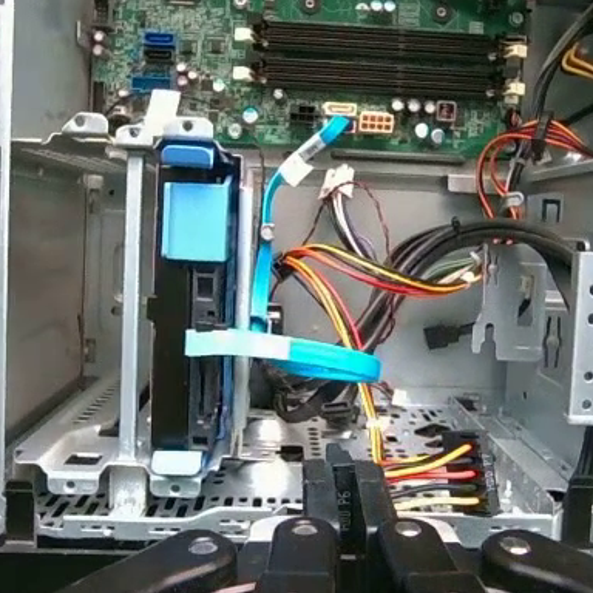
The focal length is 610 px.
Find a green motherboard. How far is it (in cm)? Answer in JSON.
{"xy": [283, 8], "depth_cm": 34.3}
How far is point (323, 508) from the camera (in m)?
0.129
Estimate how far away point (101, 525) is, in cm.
20.0
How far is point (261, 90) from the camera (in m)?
0.344
